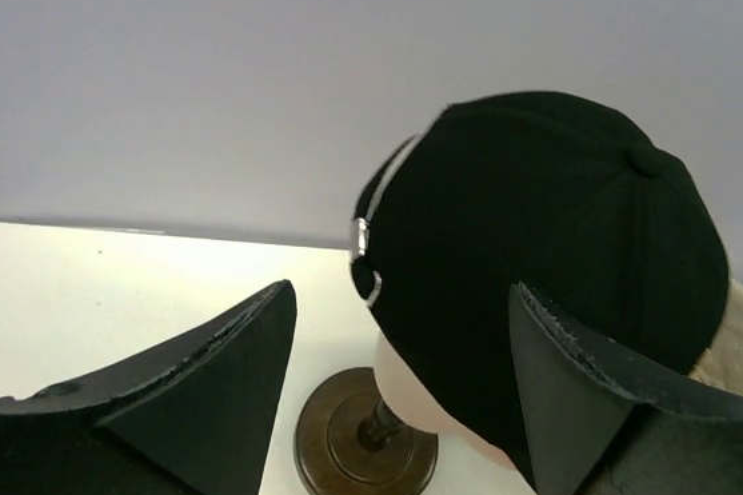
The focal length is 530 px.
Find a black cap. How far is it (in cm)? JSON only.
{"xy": [540, 191], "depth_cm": 21.3}
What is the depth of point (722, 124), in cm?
60.5
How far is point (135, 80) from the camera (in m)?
0.454
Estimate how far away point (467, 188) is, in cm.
22.4
